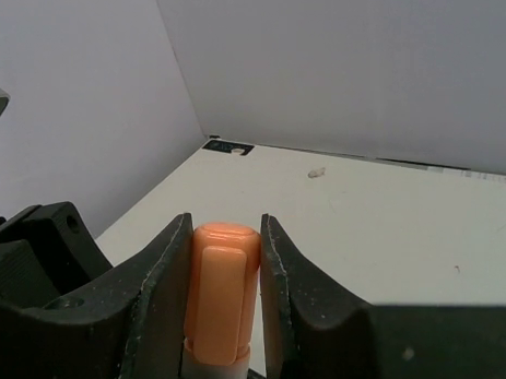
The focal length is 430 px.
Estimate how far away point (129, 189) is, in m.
0.78
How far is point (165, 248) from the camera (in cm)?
11.0
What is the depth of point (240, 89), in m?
0.78
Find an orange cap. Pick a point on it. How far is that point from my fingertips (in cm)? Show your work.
Where the fingertips would meet: at (225, 227), depth ≈ 14.9 cm
Orange cap: at (225, 261), depth ≈ 13.2 cm
Forward = object depth - fingertip depth = 13.2 - 14.9 = -1.7 cm
Right of the fingertips ≈ 0.1 cm
Down from the fingertips ≈ 0.8 cm
Distance = sqrt(forward^2 + right^2 + down^2) = sqrt((-1.7)^2 + 0.1^2 + 0.8^2) = 1.9 cm
